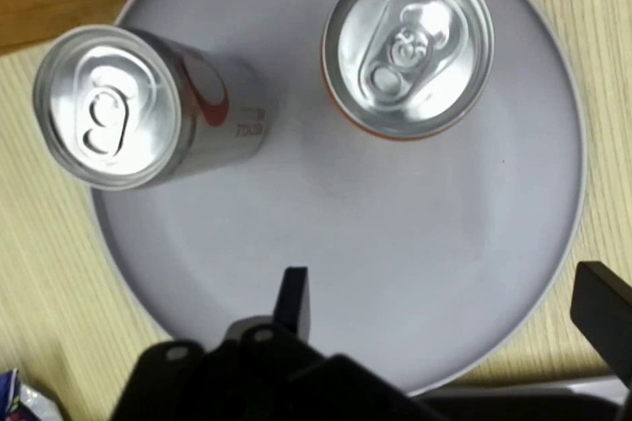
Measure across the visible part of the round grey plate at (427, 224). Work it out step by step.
Physical span ≈ 26.6 cm
Edges: (93, 192), (583, 192)
Span in the image = 583 - 93 = 490 px
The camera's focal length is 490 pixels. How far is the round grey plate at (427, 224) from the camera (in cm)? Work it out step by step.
Distance = focal length · physical span / span in the image = 490 · 26.6 / 490 = 26.6 cm
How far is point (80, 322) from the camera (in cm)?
31.4
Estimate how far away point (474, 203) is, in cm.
26.9
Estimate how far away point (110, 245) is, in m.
0.28
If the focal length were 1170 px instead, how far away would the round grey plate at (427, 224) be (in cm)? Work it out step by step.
Distance = focal length · physical span / span in the image = 1170 · 26.6 / 490 = 63.5 cm
